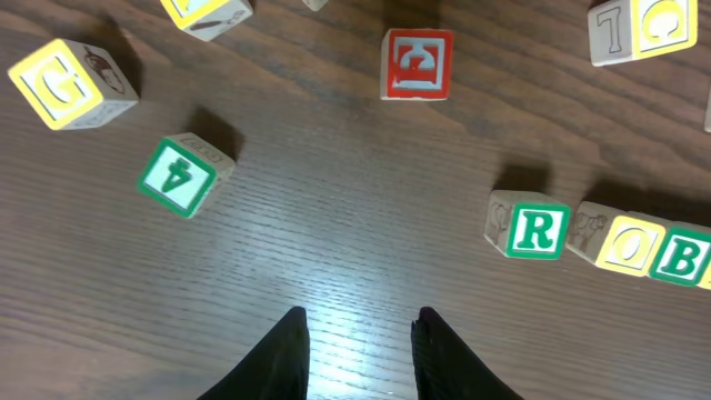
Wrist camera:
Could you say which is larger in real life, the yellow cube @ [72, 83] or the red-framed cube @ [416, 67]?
yellow cube
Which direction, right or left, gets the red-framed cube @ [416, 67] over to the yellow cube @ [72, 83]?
left
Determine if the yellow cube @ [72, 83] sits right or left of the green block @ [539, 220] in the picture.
left
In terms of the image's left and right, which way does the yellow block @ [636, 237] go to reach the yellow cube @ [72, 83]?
left
